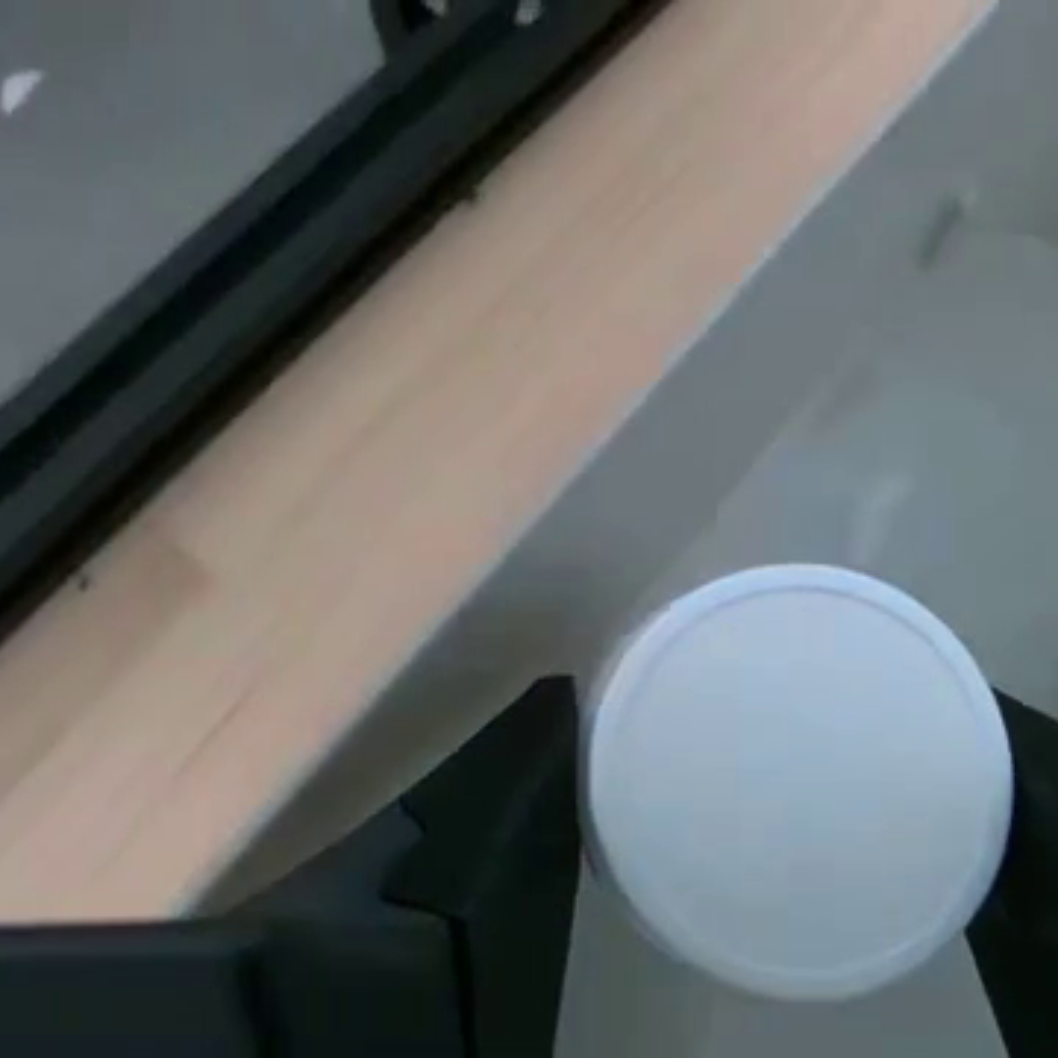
The white-capped pill bottle at pixel <800, 777> is roughly 4 cm across.
The white-capped pill bottle at pixel <800, 777> appears at a camera distance of 8 cm.
